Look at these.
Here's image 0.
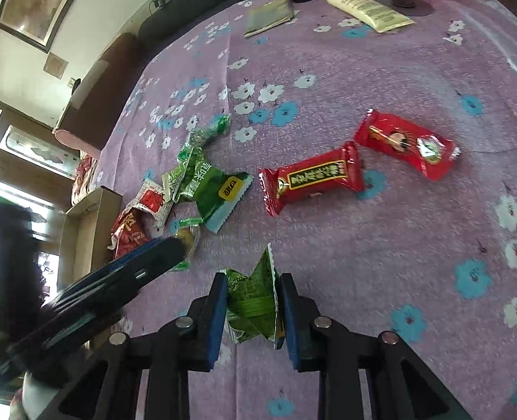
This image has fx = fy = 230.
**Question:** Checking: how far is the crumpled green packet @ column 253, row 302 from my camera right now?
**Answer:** Roughly 10.7 cm.

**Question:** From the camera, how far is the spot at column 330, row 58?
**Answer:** It's roughly 17.1 cm from the lens.

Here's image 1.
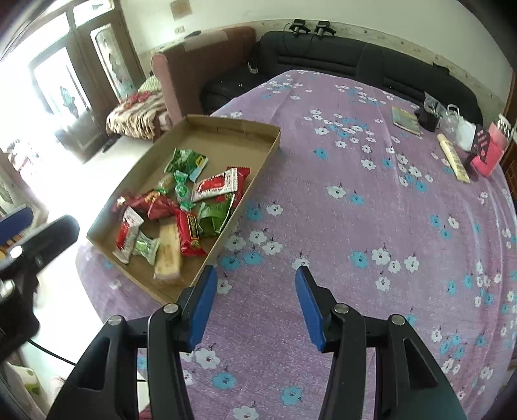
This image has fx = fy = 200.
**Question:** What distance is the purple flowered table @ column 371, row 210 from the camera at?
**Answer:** 24.2 cm, roughly.

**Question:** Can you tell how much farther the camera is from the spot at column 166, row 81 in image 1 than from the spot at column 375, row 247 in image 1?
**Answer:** Something like 74.4 cm.

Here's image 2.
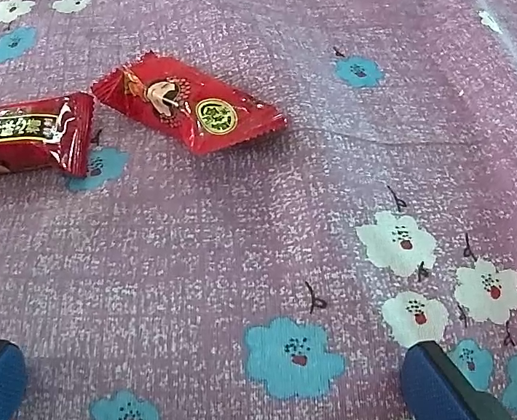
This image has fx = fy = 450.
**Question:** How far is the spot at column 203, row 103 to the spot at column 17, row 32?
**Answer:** It comes to 12.1 cm.

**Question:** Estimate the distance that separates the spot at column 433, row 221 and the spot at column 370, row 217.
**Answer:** Best guess: 2.2 cm.

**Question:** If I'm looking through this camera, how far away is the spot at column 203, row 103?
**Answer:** I'd say 13.7 cm.

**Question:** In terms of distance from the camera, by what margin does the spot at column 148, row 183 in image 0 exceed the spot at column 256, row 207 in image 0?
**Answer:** I'd say 7.6 cm.

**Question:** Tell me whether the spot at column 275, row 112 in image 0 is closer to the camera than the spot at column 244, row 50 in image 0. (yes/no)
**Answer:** yes

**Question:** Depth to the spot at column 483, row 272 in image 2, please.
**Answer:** I'd estimate 13.1 cm.

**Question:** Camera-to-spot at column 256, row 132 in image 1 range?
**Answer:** Close to 32.1 cm.

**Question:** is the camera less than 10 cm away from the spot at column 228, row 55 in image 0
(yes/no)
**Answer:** no

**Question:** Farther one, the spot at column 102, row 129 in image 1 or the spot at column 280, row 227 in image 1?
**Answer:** The spot at column 102, row 129 in image 1 is the more distant one.

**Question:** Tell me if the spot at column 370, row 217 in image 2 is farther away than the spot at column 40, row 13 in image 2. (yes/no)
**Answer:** no

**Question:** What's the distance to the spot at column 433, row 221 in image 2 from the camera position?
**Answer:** Looks like 14.0 cm.

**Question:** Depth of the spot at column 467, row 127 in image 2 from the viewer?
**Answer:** It's about 16.7 cm away.

